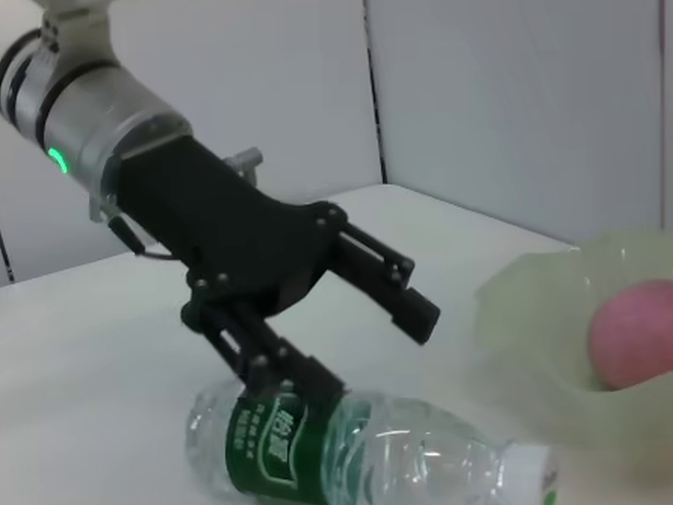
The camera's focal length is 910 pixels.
Which is the more faraway one, the spot at (306, 29) or the spot at (595, 408)? Tell me briefly.
=> The farther one is the spot at (306, 29).
